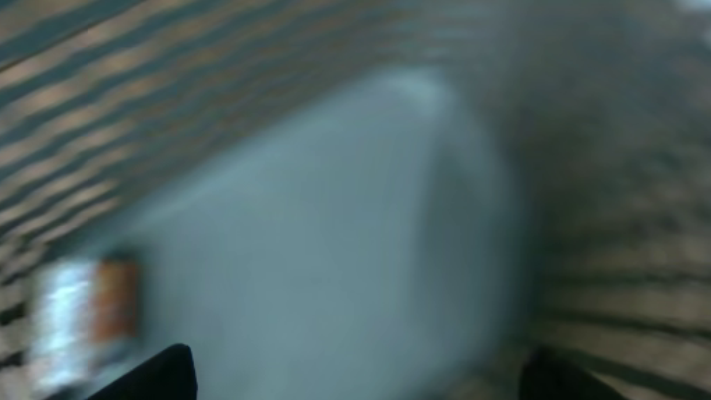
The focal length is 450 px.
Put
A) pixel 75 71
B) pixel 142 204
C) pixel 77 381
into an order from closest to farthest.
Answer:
pixel 75 71
pixel 77 381
pixel 142 204

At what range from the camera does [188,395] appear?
93 mm

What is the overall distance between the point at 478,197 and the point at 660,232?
12.4 cm

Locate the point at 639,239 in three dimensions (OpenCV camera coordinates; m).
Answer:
(0.171, 0.024, 0.270)

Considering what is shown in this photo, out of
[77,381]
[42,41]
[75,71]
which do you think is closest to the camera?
[42,41]

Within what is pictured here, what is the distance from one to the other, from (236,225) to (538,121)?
23.0 centimetres

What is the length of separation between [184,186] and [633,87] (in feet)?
0.972

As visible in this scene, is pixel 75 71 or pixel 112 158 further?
pixel 112 158

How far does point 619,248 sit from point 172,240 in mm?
306

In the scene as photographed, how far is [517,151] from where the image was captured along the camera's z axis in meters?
0.344

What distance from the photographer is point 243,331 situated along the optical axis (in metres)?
0.322

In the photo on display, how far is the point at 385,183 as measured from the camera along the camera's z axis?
1.144 feet

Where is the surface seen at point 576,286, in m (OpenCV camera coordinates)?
(0.153, 0.060, 0.311)

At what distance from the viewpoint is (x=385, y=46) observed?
323 mm

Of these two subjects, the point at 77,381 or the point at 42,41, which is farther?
the point at 77,381

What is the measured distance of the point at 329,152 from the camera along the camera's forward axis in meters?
0.352

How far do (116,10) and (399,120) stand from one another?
22.1cm

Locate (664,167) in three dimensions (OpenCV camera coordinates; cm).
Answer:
(16.9, -1.8, 24.6)

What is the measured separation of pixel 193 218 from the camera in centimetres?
33.6

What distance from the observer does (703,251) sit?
0.228 m

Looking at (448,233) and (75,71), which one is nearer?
(75,71)

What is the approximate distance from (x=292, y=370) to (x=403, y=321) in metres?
0.086

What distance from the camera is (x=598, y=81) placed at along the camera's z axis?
0.848ft
